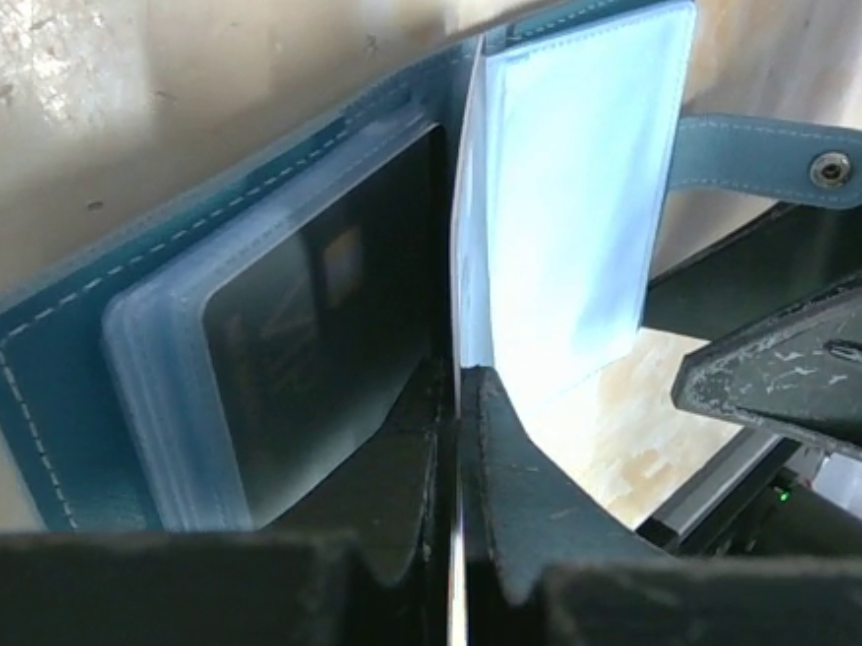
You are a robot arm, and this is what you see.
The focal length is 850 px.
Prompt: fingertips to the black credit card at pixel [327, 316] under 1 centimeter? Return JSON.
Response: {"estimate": false}

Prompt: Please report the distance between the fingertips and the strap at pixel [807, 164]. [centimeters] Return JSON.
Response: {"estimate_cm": 10}

